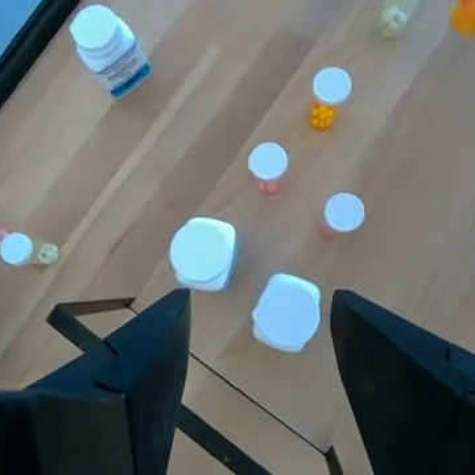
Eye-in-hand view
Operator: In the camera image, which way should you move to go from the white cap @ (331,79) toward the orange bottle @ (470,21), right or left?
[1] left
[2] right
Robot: 2
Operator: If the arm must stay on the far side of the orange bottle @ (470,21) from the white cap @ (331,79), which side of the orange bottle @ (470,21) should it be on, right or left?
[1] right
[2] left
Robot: 1
